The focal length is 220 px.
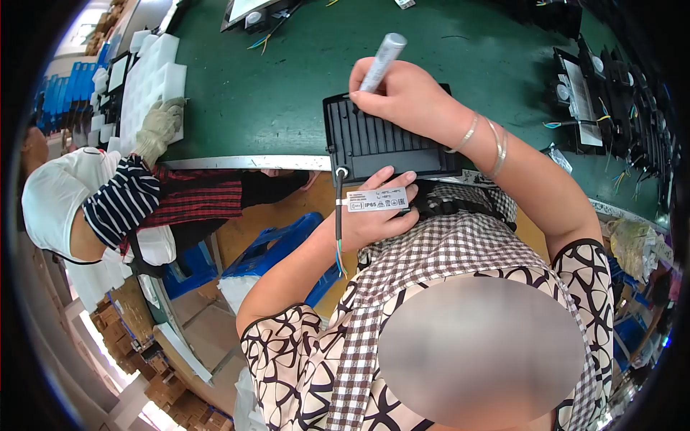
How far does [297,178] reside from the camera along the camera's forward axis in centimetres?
90.1

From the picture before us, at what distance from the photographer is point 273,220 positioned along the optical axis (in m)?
1.36

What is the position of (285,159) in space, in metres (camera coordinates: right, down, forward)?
(-0.106, -0.089, 0.331)

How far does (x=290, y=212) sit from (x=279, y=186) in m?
0.45

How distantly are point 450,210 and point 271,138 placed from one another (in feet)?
0.99

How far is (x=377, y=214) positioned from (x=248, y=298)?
0.793 ft

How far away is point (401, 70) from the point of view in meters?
0.17

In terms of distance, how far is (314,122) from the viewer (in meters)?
0.32

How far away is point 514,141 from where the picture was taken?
164 millimetres

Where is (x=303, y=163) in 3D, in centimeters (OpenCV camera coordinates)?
(-7.5, -7.9, 32.6)

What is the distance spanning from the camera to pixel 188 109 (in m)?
0.35

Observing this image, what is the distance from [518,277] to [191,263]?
5.501 feet

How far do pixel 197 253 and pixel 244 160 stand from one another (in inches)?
53.95

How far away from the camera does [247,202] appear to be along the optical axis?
2.377 feet

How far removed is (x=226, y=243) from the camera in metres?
1.49

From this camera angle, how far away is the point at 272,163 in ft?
1.10

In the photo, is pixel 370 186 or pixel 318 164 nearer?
pixel 370 186

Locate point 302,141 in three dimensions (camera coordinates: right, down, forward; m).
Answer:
(-0.078, -0.115, 0.326)

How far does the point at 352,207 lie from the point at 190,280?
5.182 feet
